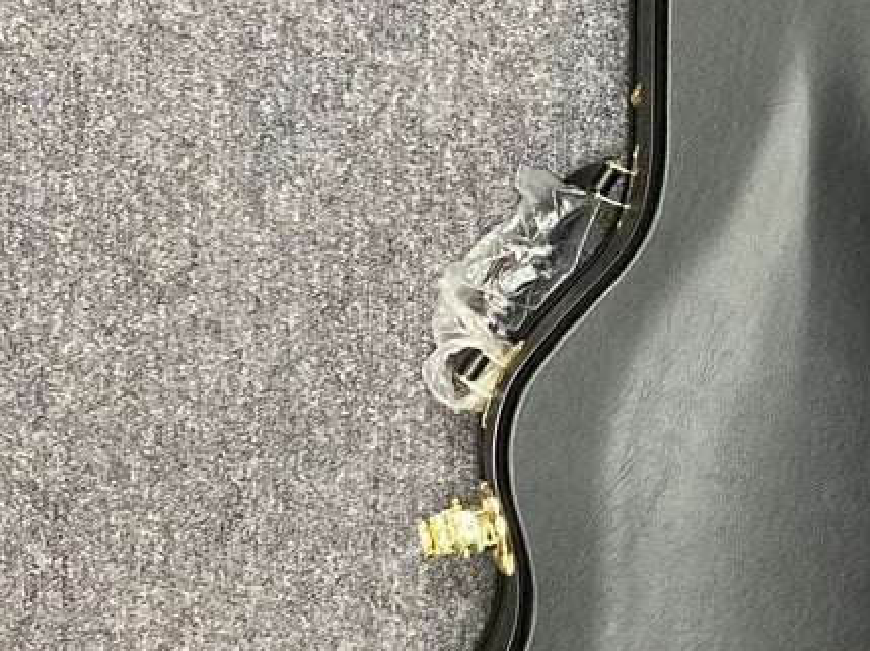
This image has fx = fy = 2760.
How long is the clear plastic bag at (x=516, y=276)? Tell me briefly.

0.15 m or so.

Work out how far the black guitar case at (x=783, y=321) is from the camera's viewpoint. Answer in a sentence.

It's roughly 1.36 m from the lens.

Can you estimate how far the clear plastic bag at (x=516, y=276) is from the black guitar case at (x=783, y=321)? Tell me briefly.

Best guess: 0.15 m.

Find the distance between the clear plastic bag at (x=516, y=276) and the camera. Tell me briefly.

About 1.42 m.

